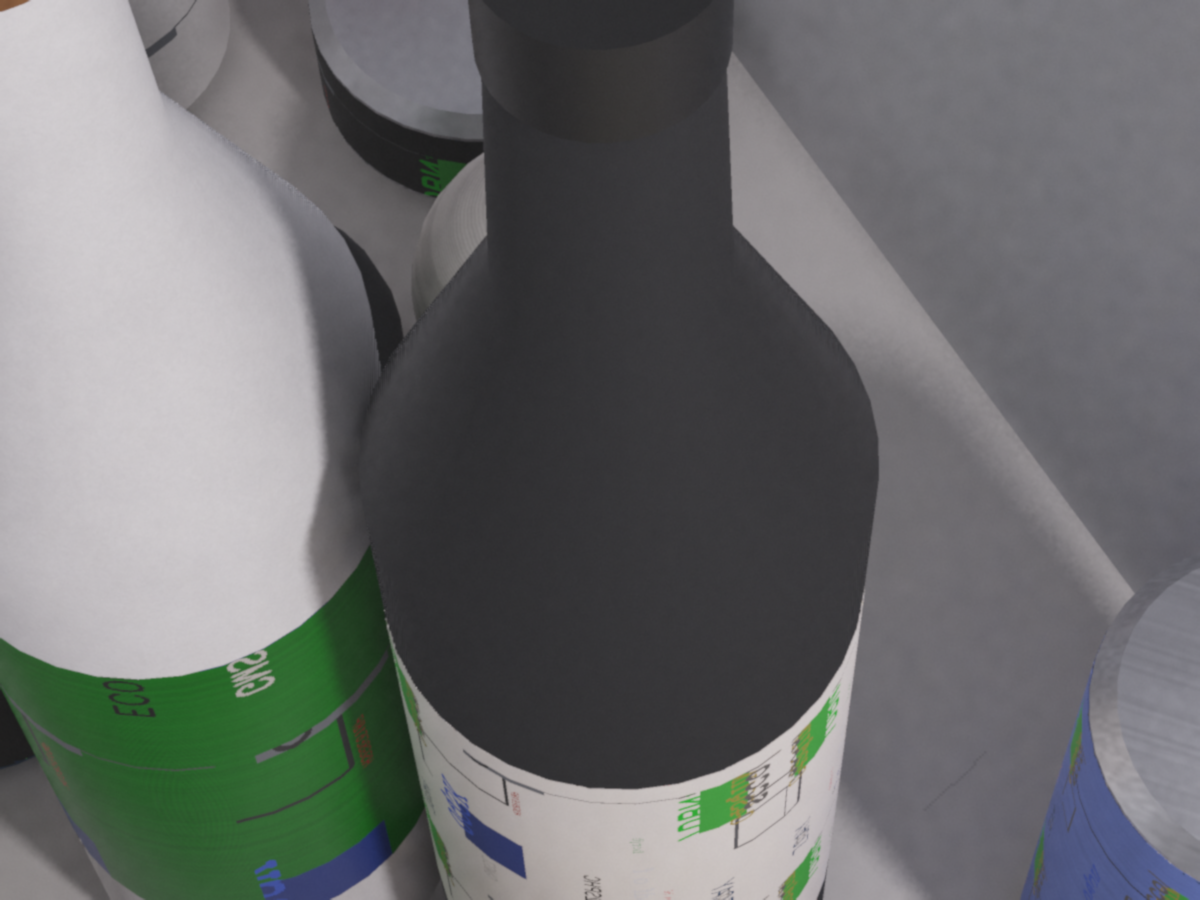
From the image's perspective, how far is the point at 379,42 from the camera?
0.630 meters

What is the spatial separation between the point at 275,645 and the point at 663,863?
0.072 meters

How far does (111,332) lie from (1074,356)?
25.5cm

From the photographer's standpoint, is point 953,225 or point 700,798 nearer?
point 700,798

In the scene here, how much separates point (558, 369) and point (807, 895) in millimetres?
185

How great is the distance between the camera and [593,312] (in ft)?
1.116

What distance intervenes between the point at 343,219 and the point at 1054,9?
206 millimetres

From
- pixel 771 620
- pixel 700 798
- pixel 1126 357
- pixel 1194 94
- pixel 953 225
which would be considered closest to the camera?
pixel 771 620

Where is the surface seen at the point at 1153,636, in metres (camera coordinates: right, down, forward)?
(0.092, 0.031, 0.456)

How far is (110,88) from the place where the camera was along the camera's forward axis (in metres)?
0.344

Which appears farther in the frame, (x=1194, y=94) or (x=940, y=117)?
(x=940, y=117)

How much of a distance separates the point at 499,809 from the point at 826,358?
0.098 meters

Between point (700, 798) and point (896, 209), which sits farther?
point (896, 209)

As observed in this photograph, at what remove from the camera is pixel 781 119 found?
2.163 ft

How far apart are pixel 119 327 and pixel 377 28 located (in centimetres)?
27.3

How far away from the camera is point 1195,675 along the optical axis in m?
0.453

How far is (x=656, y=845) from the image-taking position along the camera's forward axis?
436 mm

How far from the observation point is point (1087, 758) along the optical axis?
18.02 inches

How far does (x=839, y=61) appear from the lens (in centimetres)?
61.0

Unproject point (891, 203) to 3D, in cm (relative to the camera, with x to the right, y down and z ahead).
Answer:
(6.6, -5.5, 62.0)

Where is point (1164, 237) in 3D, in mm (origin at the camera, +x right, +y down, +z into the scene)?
(103, -39, 505)

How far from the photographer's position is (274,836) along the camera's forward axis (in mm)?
489

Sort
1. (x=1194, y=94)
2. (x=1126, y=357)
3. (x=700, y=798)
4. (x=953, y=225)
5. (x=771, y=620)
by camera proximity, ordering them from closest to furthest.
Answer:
(x=771, y=620)
(x=700, y=798)
(x=1194, y=94)
(x=1126, y=357)
(x=953, y=225)
